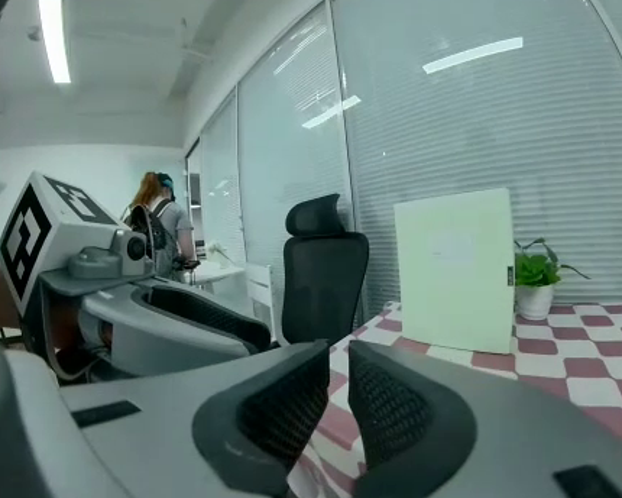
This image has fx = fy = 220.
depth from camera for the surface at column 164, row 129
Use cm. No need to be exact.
283
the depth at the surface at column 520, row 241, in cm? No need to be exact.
50
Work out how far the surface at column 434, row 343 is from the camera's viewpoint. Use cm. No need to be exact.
43
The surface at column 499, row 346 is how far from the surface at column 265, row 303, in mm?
1146
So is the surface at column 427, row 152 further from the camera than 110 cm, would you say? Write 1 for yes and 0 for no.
0
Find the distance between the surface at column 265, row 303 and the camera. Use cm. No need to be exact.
127
